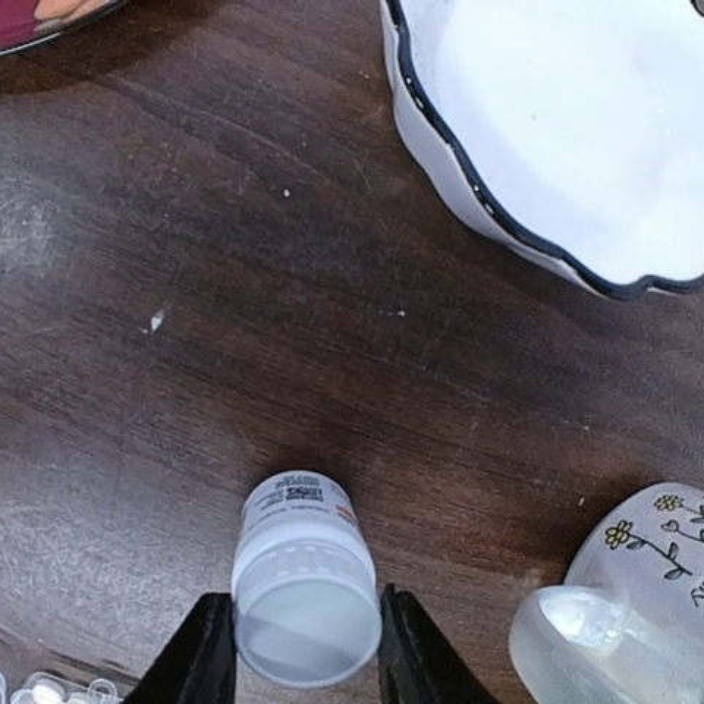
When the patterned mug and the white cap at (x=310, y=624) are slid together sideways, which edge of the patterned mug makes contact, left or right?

left

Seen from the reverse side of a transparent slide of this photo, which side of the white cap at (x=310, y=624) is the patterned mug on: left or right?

left

